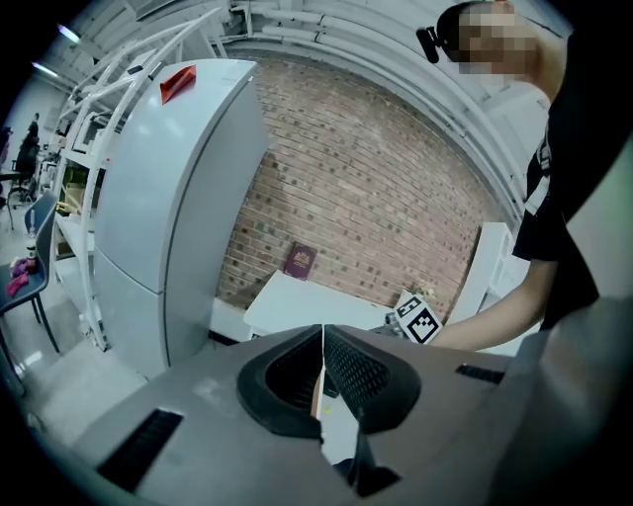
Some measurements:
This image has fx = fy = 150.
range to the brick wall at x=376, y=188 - 98 centimeters
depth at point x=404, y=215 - 104 centimeters
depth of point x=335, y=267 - 103 centimeters
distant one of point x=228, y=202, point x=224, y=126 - Point x=228, y=202
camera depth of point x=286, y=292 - 72 centimeters
